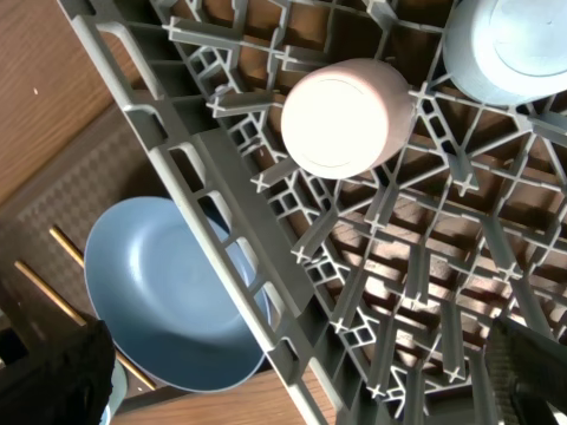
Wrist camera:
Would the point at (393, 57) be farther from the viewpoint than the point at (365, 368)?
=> No
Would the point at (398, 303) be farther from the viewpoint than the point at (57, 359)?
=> Yes
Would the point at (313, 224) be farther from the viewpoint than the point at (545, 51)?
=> Yes
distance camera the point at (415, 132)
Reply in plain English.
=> The camera is 27.7 cm from the point at (415, 132).
